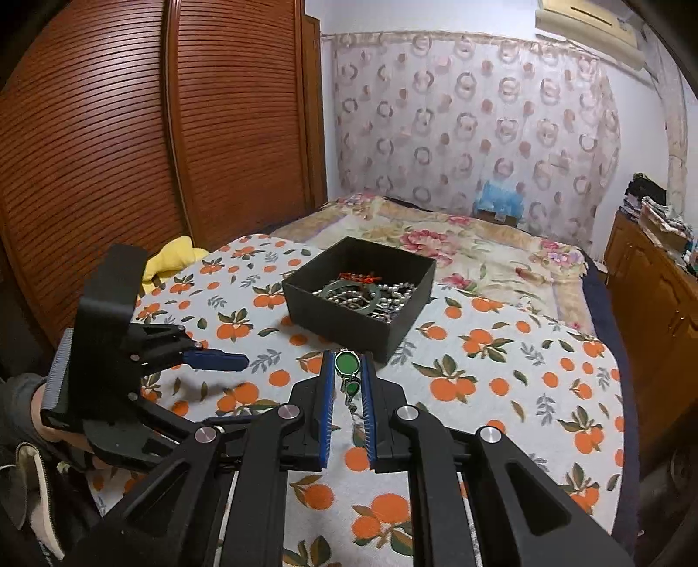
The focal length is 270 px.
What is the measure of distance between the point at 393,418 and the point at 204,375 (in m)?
0.24

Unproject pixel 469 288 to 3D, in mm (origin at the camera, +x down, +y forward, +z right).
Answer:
(-19, 816, 398)

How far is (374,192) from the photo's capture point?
7.243ft

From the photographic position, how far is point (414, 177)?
6.437 feet

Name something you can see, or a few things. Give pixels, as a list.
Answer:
- green bangle (349, 290)
- wooden slatted doors (131, 131)

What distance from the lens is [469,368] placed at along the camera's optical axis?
0.24 metres

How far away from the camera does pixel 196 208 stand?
0.85 meters

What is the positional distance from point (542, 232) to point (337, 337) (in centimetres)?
203.2

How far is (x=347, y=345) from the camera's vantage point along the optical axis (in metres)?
0.27

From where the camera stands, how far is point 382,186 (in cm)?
214.6

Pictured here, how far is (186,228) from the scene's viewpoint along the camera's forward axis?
0.88m

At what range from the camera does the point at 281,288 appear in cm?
36.7

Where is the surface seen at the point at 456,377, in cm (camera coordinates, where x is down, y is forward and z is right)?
(8.0, 23.6, 10.5)

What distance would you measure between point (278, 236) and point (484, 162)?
1595 millimetres

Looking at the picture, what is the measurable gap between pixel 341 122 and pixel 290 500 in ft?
8.02

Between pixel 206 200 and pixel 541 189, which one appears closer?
pixel 206 200

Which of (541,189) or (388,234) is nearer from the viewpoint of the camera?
(388,234)

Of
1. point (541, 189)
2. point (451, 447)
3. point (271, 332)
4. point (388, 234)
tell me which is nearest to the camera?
point (451, 447)
